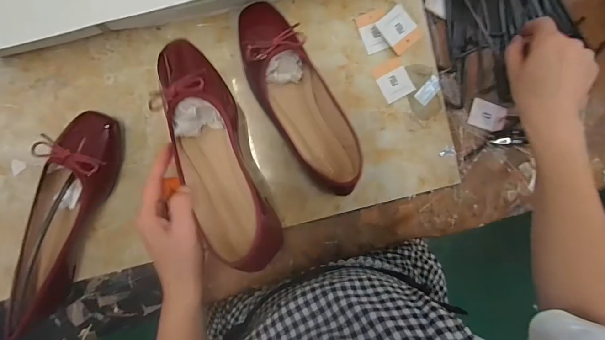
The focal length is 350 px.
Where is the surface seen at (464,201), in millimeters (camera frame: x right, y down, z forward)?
(223, 44, 477)

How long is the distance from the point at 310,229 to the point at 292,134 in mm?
127

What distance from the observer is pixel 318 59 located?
1.459 feet

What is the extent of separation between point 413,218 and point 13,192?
514mm

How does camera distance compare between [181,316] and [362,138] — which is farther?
[362,138]

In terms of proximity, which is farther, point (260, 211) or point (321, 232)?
point (321, 232)

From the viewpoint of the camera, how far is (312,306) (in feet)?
1.103

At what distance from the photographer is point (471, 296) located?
105.1 cm

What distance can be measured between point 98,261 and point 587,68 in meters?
0.605

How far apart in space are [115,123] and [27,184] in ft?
0.462

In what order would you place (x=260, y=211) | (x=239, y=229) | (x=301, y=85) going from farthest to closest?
(x=301, y=85)
(x=239, y=229)
(x=260, y=211)

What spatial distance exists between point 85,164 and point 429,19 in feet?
1.514

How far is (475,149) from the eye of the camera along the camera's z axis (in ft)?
1.560

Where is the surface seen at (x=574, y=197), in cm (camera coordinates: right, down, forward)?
(27.5, 2.8, 35.1)

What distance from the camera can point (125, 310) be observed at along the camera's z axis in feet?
1.495

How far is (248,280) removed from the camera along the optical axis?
1.521 feet

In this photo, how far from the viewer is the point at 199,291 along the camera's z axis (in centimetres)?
35.6

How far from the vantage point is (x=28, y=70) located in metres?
0.422

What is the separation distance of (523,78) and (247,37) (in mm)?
316

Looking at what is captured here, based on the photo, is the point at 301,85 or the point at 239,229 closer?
the point at 239,229

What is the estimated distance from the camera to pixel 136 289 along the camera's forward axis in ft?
1.504

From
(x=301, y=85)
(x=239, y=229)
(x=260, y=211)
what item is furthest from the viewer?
(x=301, y=85)

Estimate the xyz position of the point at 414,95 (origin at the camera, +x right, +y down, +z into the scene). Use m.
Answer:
(0.149, -0.099, 0.461)
